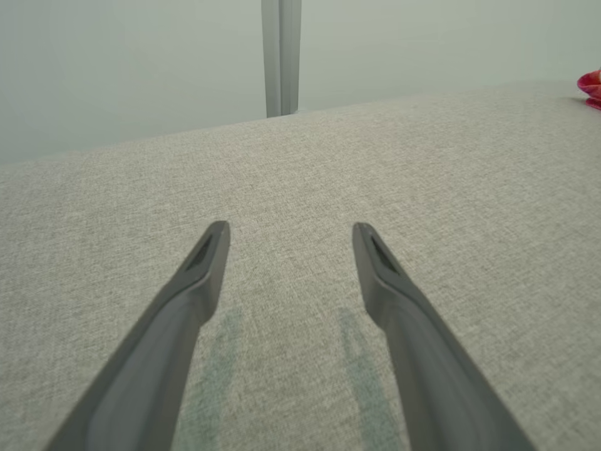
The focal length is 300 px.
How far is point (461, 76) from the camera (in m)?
0.728
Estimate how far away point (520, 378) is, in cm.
10.8
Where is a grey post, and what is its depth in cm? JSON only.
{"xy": [281, 57], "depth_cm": 57.0}
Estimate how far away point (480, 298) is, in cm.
13.3
